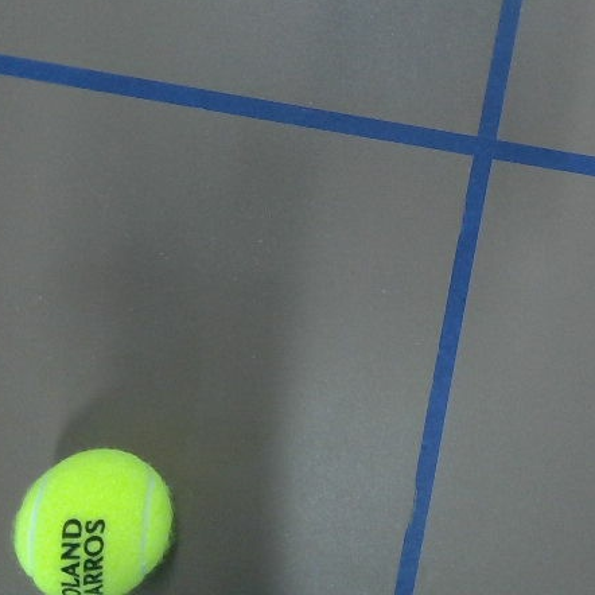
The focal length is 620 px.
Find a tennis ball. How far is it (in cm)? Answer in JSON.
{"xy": [93, 524], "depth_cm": 27.0}
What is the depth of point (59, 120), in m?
0.32
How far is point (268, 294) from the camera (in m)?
0.33
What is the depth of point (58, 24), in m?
0.32
